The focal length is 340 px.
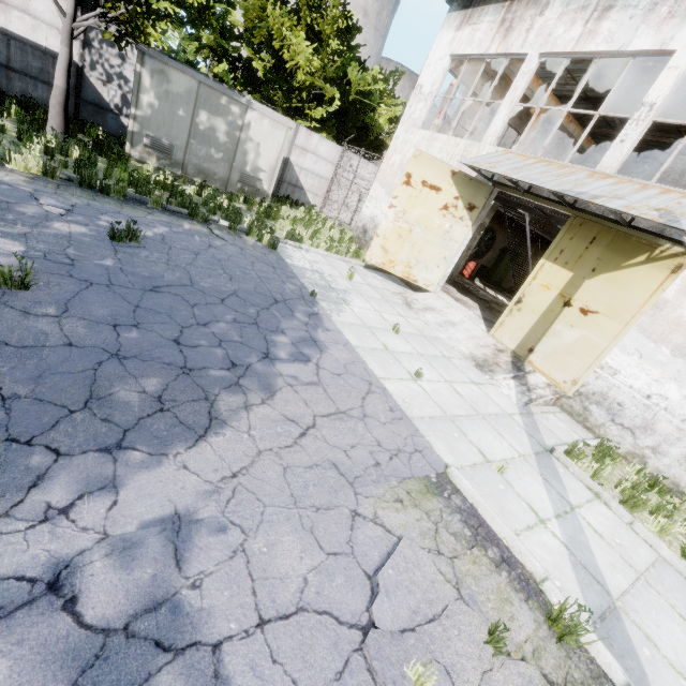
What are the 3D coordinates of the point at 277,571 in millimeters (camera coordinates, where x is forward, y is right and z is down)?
(2748, -528, 1833)

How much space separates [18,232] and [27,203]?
144cm

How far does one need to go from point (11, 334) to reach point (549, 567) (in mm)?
6534

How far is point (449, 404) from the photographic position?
6.50 m

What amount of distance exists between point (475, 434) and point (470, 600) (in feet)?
9.95

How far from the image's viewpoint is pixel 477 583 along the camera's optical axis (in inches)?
135

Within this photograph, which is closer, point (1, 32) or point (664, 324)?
point (664, 324)

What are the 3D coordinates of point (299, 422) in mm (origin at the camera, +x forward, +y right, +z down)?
(4336, -549, 1009)

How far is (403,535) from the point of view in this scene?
11.6ft

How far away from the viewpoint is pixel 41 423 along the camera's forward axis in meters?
2.96

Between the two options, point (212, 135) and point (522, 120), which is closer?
point (212, 135)

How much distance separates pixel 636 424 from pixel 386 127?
21.2m

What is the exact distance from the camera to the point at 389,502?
3.85 metres

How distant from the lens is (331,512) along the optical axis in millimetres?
3422

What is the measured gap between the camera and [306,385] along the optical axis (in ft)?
16.7

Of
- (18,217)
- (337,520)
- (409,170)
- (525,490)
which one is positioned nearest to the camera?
(337,520)

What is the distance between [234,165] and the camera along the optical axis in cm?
1386

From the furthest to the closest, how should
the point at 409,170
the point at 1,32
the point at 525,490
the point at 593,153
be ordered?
the point at 593,153 → the point at 1,32 → the point at 409,170 → the point at 525,490

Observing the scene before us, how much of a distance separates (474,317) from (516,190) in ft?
13.5

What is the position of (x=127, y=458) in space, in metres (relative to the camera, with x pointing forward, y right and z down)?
(3.02, -1.90, 1.02)

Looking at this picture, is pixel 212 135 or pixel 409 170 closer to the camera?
pixel 409 170

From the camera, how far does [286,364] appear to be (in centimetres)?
533

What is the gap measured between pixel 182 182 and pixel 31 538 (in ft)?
42.4
